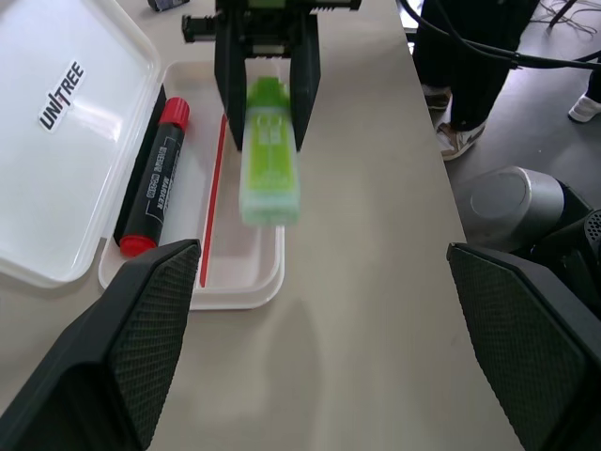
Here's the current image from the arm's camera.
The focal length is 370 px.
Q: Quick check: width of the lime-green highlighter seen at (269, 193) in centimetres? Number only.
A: 2.2
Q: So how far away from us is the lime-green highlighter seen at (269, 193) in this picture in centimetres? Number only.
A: 13.8
